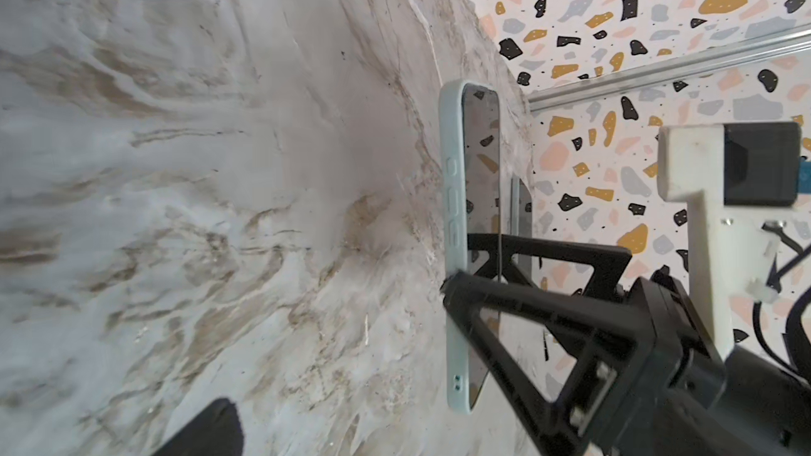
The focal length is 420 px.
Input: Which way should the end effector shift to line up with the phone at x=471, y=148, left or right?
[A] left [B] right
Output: B
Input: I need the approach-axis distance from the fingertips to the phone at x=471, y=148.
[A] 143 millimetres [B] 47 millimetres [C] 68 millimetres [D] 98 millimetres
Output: A
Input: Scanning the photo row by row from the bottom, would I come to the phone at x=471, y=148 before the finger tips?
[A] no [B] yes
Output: A
